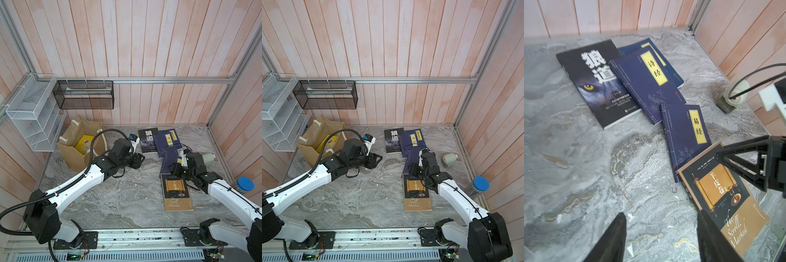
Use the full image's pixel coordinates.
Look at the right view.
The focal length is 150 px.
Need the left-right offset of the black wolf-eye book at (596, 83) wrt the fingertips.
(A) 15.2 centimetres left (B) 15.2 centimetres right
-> A
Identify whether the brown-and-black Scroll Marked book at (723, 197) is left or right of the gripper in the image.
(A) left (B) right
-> B
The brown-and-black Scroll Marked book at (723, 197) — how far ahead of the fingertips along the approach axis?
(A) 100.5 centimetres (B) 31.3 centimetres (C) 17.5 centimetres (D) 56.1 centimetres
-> C
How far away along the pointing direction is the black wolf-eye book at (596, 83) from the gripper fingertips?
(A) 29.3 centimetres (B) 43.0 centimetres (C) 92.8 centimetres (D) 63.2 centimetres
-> A
